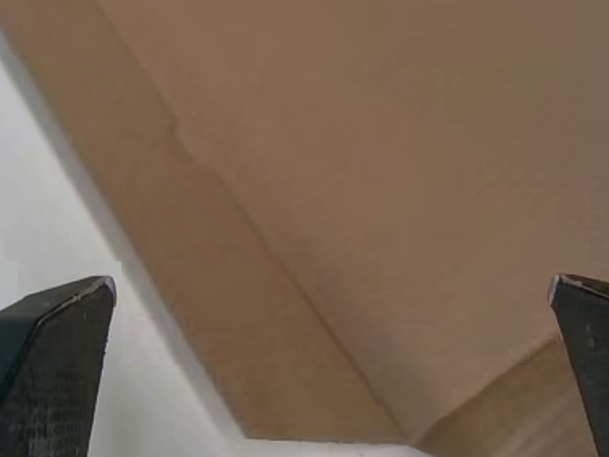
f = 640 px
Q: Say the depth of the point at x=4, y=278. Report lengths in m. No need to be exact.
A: 0.16 m
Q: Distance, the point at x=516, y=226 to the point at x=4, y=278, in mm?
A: 133 mm
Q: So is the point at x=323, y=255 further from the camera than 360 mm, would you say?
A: no
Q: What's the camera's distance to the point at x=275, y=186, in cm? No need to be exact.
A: 18 cm
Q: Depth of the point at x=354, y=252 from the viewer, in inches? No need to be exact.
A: 6 in
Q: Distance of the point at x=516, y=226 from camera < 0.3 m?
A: yes
